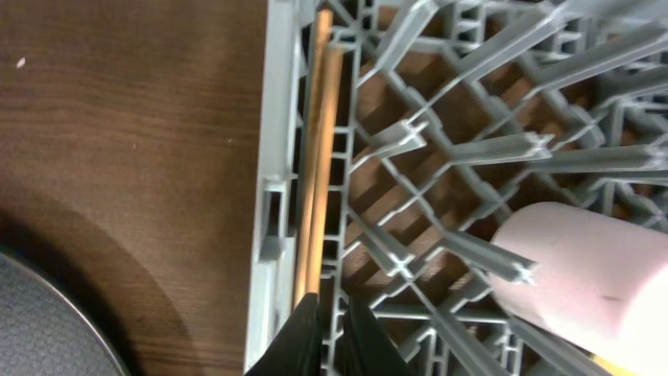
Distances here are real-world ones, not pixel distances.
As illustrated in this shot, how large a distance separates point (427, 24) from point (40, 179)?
0.27m

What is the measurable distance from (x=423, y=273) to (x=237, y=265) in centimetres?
12.5

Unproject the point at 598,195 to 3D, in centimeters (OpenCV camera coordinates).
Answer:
(18.2, 0.6, 22.8)

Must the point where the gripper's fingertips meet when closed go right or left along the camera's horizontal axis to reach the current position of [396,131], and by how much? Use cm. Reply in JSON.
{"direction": "right", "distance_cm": 3.9}

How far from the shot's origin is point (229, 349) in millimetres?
231

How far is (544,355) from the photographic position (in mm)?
201

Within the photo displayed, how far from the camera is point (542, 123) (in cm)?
22.7

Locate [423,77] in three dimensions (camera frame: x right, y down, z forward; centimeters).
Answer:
(6.0, -7.1, 22.0)

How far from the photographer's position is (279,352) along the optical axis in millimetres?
62

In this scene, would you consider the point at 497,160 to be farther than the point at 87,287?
No

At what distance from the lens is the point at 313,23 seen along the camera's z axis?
204mm

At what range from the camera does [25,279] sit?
0.22m

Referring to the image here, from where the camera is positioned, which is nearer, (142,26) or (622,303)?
(622,303)

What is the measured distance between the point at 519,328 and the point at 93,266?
0.928 feet

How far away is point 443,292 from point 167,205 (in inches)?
7.63

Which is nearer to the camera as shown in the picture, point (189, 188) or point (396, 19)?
point (396, 19)

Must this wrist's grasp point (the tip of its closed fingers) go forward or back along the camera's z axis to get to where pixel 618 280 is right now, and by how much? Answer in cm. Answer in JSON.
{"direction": "forward", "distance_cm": 4.6}

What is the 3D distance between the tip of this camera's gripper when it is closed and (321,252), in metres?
0.11

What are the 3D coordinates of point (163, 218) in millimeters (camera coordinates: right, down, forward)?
(-113, 22, 226)

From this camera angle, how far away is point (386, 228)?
22.1 cm

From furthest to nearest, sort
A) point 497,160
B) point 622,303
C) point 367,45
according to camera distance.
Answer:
point 367,45, point 497,160, point 622,303

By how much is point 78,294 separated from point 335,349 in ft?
0.57

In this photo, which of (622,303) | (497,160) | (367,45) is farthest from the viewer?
(367,45)

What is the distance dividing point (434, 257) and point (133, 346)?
8.34 inches

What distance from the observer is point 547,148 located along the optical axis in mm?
223

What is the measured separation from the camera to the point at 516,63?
0.722ft

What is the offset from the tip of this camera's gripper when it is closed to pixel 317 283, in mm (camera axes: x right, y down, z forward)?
(-8, 24, 111)
